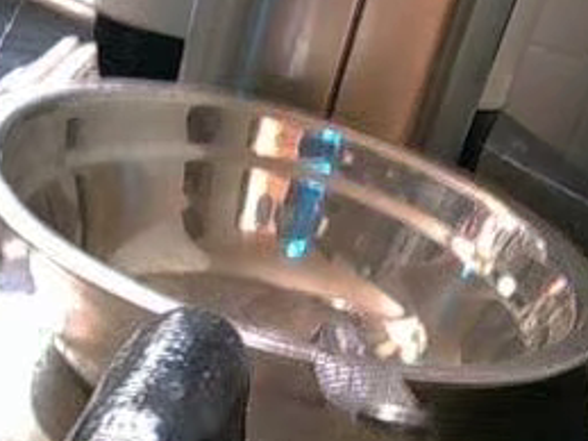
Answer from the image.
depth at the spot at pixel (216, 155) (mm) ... 260
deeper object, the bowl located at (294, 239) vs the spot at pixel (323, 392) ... bowl located at (294, 239)
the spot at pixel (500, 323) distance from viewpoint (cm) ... 22.9
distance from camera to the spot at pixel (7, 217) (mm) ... 165
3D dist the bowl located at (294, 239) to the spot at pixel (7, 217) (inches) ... 4.4
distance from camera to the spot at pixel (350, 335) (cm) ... 23.9
